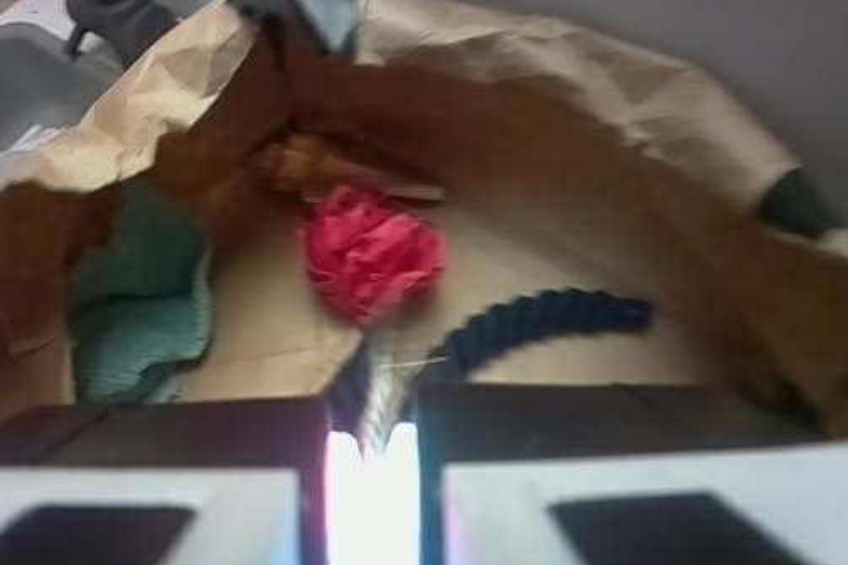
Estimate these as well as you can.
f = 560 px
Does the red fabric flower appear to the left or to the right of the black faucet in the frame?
Right

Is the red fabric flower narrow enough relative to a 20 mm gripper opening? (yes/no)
No

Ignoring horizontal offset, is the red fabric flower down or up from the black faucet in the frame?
Down

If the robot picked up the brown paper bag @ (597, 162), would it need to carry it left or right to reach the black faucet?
Left

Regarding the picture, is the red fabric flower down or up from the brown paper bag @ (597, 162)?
Down

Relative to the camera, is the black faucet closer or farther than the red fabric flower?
Farther

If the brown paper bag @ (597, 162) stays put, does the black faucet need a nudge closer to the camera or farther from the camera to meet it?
Closer

